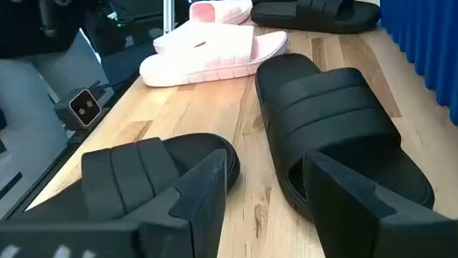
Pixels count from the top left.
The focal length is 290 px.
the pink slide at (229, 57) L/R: Left.
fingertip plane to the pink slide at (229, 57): 12.9 inches.
